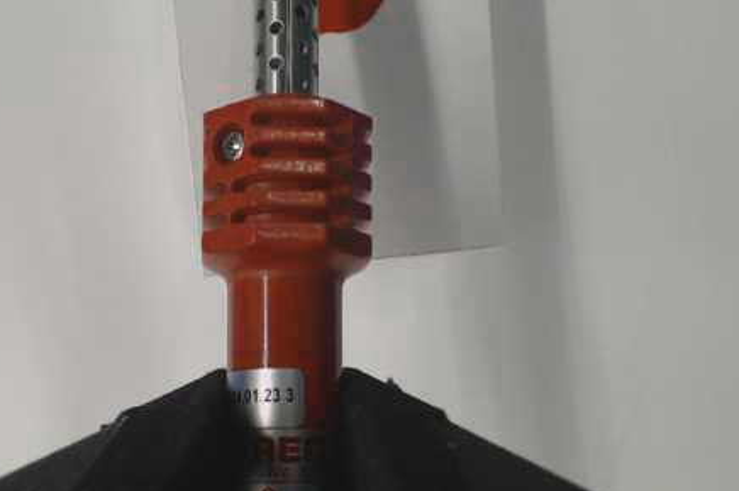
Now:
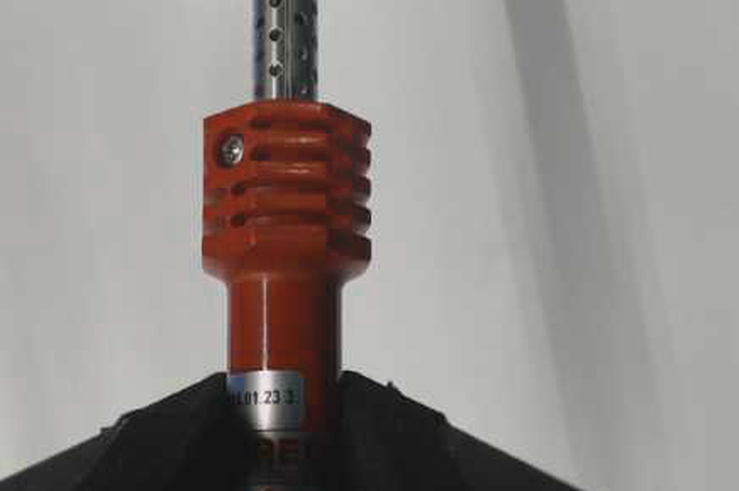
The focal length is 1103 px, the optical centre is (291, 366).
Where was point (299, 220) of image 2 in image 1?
moved
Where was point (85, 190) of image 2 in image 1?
out of view
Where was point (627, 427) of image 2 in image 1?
out of view
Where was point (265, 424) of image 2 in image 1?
moved
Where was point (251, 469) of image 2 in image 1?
moved
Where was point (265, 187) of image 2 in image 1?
moved
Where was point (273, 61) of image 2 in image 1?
moved
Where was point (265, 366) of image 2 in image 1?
moved
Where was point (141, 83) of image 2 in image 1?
hidden
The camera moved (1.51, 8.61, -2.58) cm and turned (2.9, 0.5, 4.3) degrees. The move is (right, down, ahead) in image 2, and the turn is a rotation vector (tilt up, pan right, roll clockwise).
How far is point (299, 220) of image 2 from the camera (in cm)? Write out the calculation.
Same point in image 1: it moved, so can't triangulate
Depth by eye ~ 14.9 cm
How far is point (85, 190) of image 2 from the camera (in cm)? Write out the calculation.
Same point in image 1: out of view, so can't triangulate
Depth by eye ~ 25.7 cm
